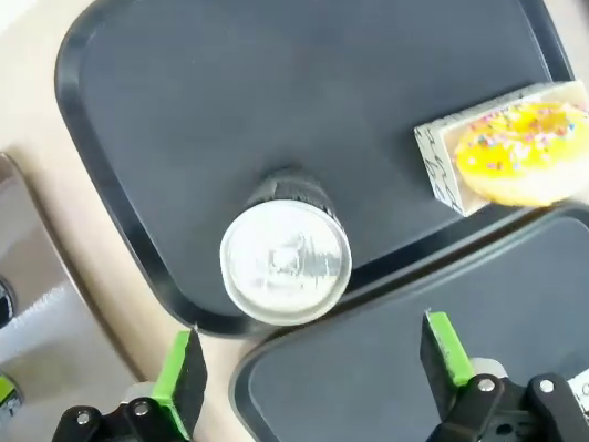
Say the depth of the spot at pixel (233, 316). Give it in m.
The depth is 0.288 metres.
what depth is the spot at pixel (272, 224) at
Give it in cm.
Its depth is about 14.9 centimetres.
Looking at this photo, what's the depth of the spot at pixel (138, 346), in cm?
Roughly 30.0 centimetres from the viewpoint.
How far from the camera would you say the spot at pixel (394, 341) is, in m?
The depth is 0.292 metres.
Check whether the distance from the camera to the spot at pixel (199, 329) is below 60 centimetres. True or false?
true
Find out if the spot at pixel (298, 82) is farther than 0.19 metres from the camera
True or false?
true
